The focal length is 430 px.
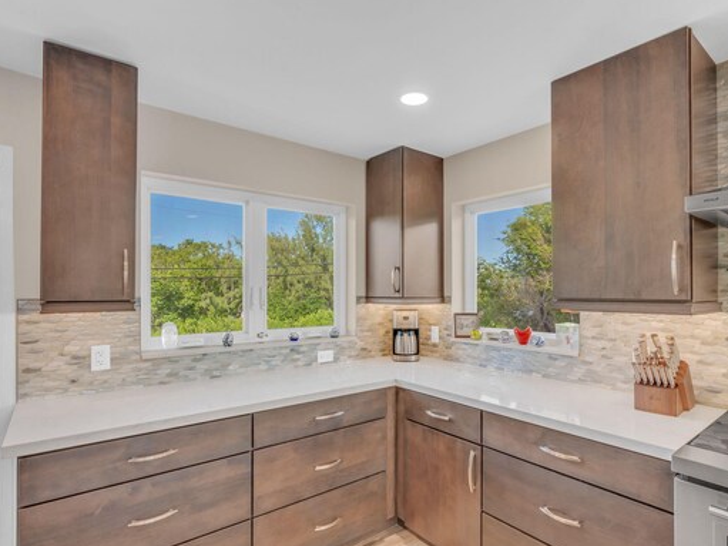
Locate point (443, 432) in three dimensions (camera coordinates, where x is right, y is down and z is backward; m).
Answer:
(0.40, 0.79, -2.10)

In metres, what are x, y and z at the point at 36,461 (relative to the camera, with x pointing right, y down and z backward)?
(-1.08, 0.63, -1.50)

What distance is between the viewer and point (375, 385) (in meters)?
2.29

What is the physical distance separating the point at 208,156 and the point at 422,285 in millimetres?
1502

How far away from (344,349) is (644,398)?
1816 millimetres

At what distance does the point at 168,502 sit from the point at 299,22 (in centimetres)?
185

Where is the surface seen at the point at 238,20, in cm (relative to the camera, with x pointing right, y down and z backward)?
(-43, -87, -156)

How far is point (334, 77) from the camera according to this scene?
194 centimetres

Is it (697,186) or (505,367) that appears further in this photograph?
(505,367)

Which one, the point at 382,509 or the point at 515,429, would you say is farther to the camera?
the point at 382,509

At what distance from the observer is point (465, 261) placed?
2967 mm

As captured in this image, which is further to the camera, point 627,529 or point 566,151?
point 566,151

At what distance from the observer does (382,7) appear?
146cm

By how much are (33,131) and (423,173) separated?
2.06m

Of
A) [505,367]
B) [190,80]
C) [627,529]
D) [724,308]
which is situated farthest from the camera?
[505,367]

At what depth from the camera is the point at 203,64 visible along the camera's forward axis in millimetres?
1868

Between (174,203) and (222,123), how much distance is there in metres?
0.52

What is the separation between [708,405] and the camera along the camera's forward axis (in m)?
1.68

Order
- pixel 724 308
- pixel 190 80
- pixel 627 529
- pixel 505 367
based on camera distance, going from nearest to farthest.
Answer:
1. pixel 627 529
2. pixel 724 308
3. pixel 190 80
4. pixel 505 367

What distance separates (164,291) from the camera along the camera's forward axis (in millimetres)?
2421

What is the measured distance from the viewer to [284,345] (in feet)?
8.84

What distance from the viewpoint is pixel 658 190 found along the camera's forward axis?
1572 millimetres

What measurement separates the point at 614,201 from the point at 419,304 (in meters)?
1.47
